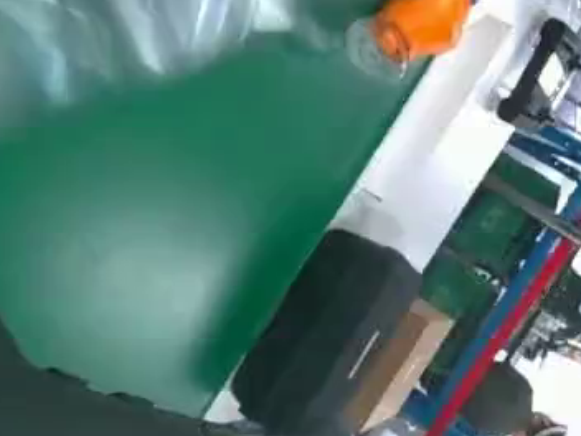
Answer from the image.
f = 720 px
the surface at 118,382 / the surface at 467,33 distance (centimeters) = 53.4
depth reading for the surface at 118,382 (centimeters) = 63.8
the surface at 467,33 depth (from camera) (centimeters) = 82.9
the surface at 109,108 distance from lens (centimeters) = 46.0
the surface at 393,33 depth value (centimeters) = 65.8
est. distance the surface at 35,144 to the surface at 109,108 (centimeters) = 4.9
